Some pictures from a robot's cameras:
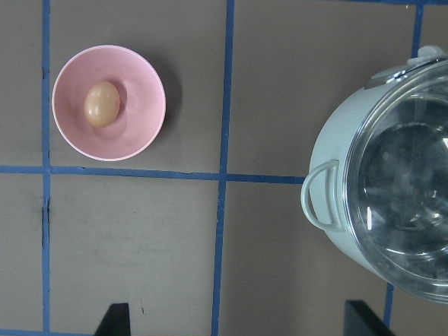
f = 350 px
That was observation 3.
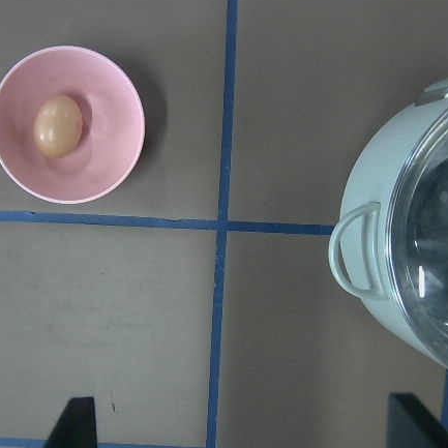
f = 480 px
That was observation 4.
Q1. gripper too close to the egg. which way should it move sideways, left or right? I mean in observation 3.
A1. right

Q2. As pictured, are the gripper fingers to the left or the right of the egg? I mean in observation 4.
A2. right

